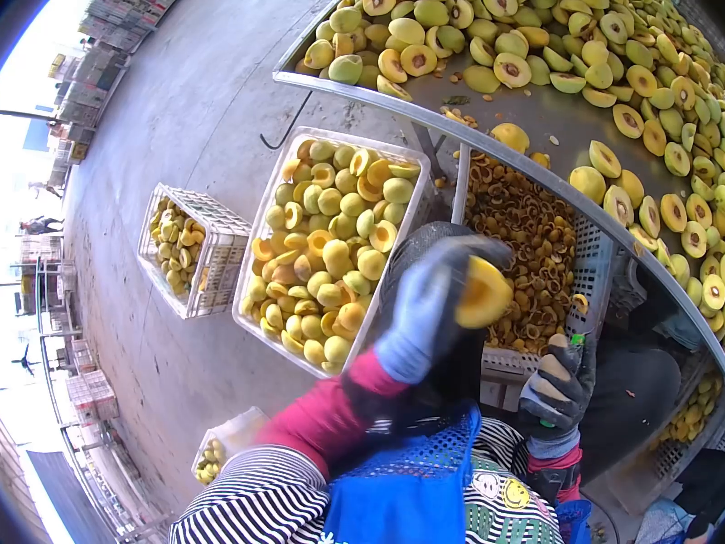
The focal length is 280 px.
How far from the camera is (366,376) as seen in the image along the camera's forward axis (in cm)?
25.2

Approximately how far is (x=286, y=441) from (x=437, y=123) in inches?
17.13

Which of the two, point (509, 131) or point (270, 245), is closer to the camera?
point (509, 131)

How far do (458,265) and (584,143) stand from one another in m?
0.35

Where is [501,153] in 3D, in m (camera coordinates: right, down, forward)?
(0.171, -0.148, 0.291)

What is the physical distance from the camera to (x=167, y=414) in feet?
4.37

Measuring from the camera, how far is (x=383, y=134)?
31.59 inches

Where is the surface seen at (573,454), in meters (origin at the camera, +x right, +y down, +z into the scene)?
(0.254, 0.221, 0.207)

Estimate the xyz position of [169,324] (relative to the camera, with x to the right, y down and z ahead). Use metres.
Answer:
(-1.074, 0.281, 1.248)

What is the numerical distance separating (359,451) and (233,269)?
786mm

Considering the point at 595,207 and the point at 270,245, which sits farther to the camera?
the point at 270,245

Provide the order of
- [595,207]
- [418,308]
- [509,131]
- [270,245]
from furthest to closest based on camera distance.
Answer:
[270,245]
[509,131]
[595,207]
[418,308]

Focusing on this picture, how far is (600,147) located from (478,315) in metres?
0.33

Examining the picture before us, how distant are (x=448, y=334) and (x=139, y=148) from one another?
2.38m

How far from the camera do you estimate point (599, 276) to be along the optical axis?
1.329 ft

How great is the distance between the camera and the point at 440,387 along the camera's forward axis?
11.08 inches

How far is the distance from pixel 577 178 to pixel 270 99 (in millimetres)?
1138

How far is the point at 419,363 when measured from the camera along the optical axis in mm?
234

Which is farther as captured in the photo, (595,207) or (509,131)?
(509,131)

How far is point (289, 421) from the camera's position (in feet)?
0.90

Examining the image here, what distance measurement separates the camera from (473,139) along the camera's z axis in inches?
11.89

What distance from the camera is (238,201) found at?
1.04 metres

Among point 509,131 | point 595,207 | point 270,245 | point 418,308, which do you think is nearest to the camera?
point 418,308
